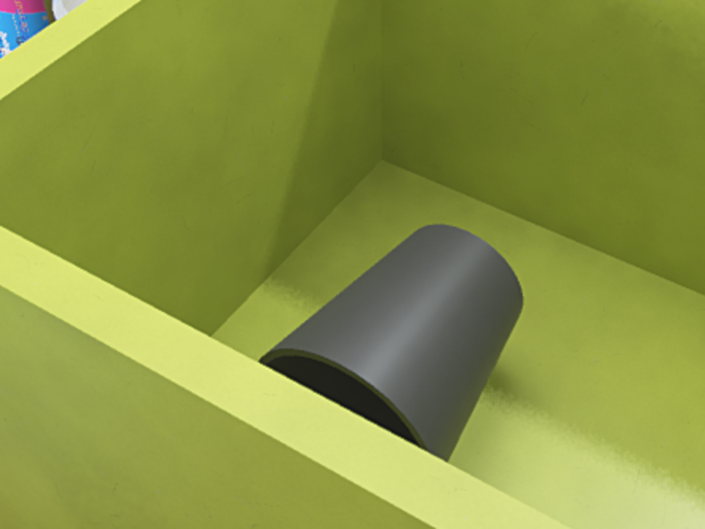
<question>Depth to the spot at <385, 16>, please. Round it.</question>
<answer>47 centimeters</answer>
<question>what is distance between the cup located at <411, 338> and the spot at <198, 220>
Round it.</question>
<answer>10 centimeters</answer>
<question>Which of the spot at <303, 19> or the spot at <490, 513> is the shorter distance from the camera?</question>
<answer>the spot at <490, 513></answer>
<question>Check whether the distance from the camera to the cup located at <411, 338> is below 70 centimeters.</question>
<answer>yes</answer>
<question>How much deeper does the spot at <407, 156> sit in the image than the spot at <198, 220>? Round it.</question>
<answer>11 centimeters</answer>
<question>Let me know the depth of the spot at <525, 418>. Round it.</question>
<answer>43 centimeters</answer>
<question>Where along the depth axis is the spot at <396, 464>, counting from the camera? Round it.</question>
<answer>22 centimeters</answer>
<question>How far would I have to move to get from the spot at <490, 513> to the spot at <525, 418> in a straight line? Round it.</question>
<answer>22 centimeters</answer>
